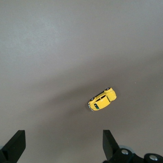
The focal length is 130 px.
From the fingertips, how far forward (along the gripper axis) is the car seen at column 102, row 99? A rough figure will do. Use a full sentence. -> Measured along the approach axis, the fingertips are short of the car seen at column 102, row 99 by 30cm.
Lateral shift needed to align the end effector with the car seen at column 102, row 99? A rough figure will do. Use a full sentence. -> Seen from the wrist camera, the car seen at column 102, row 99 is offset from the fingertips by 11cm to the right.
